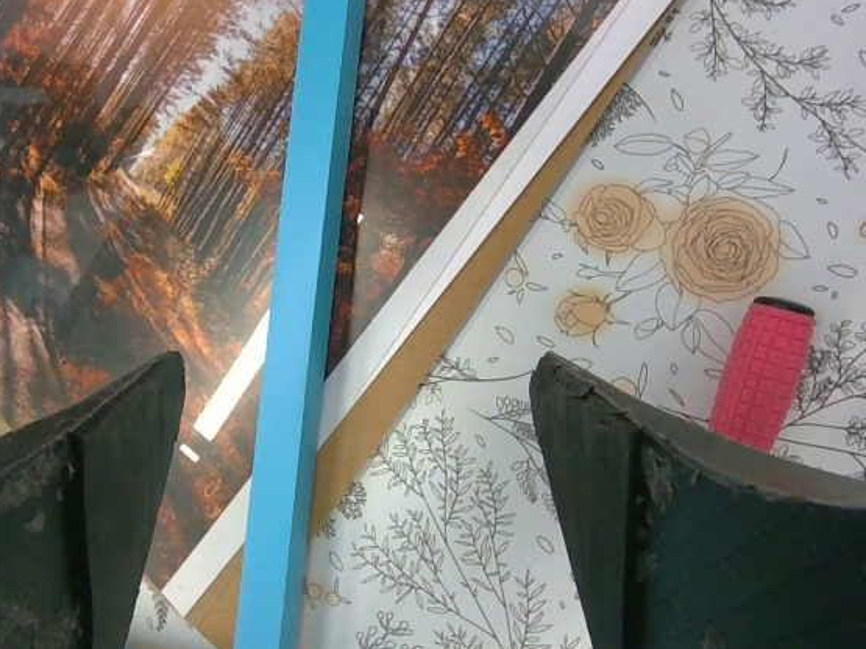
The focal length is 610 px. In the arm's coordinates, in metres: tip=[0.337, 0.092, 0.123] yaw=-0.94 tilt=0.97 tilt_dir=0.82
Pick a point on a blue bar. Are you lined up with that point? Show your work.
Blue bar: pixel (267, 626)
Spot straight below the gripper: (425, 354)
Error right in the image ≈ -0.064 m
Error up in the image ≈ -0.110 m
Image right, in the arm's axes = (cos(yaw), sin(yaw)) = (cos(-0.94), sin(-0.94)) = (0.590, -0.808)
Image up, in the arm's axes = (-sin(yaw), cos(yaw)) = (0.808, 0.590)
Move = error right * image right + error up * image up = -0.064 * (0.590, -0.808) + (-0.110) * (0.808, 0.590) = (-0.127, -0.013) m
Target = tip + move = (0.337, 0.092) + (-0.127, -0.013) = (0.210, 0.079) m
Length of the move = sqrt((-0.127)^2 + (-0.013)^2) = 0.128 m
Lined up (within 0.02 m)? 0.128 >= 0.02, so no
